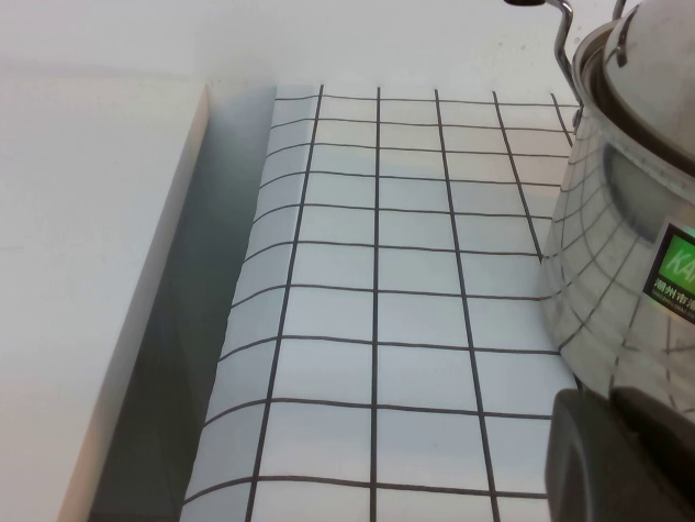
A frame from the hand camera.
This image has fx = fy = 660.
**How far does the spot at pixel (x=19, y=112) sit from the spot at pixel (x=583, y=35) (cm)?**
approx. 46.9 centimeters

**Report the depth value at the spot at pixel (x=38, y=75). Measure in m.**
approx. 0.595 meters

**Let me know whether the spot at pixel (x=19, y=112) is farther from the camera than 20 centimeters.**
yes

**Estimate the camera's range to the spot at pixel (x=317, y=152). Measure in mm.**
approx. 497 millimeters

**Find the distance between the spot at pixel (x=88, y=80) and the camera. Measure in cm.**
approx. 59.2 centimeters

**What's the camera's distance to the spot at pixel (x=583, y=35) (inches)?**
approx. 22.1 inches

